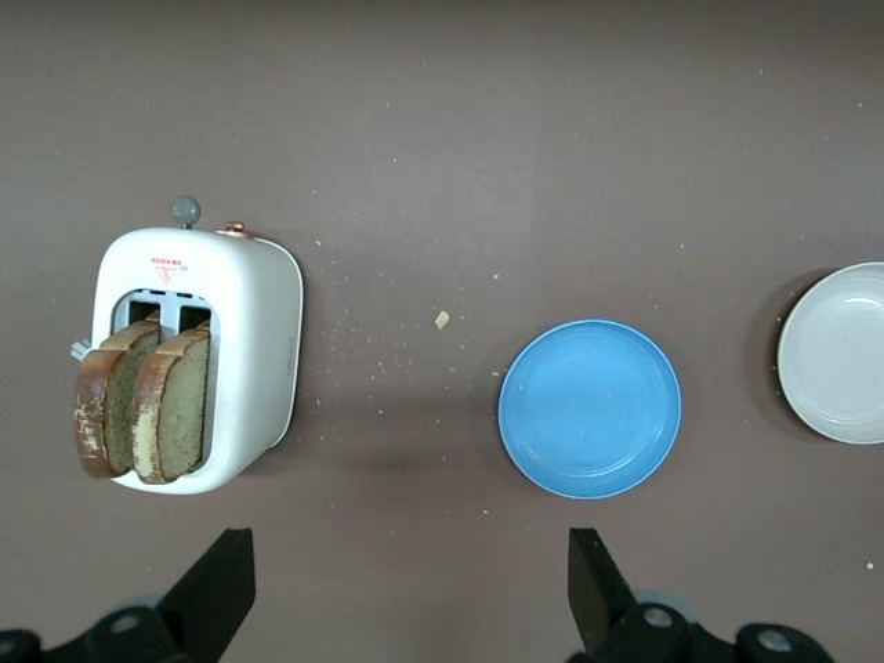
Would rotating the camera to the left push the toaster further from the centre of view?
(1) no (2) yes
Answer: (1)
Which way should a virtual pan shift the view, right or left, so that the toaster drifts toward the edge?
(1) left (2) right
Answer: (2)
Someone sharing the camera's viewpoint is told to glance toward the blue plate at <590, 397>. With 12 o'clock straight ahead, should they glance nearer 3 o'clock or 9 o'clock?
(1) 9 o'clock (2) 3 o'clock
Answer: (2)
